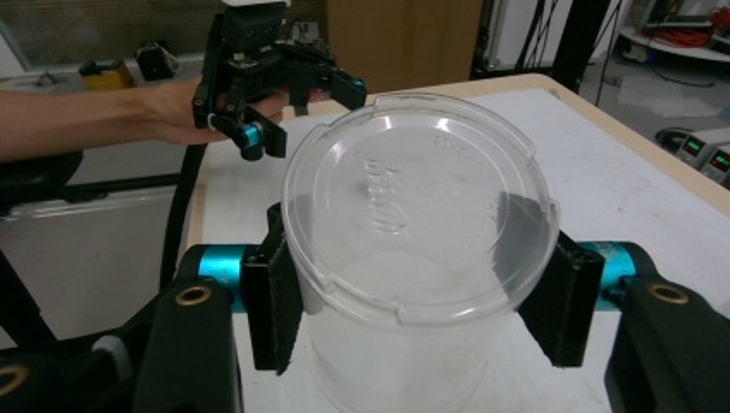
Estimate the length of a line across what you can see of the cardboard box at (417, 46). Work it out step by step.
Real span ≈ 71.1 cm
Edges: (331, 46), (474, 46)
Span in the image = 474 − 331 = 143 px
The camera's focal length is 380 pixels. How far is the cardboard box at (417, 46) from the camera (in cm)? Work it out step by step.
Distance = focal length × real span ÷ span in the image = 380 × 71.1 ÷ 143 = 188.9 cm
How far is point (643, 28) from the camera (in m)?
2.256
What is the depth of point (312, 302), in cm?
8.4
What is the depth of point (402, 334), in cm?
7.4
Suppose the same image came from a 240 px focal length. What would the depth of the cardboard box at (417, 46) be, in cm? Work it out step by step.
Distance = focal length × real span ÷ span in the image = 240 × 71.1 ÷ 143 = 119.3 cm
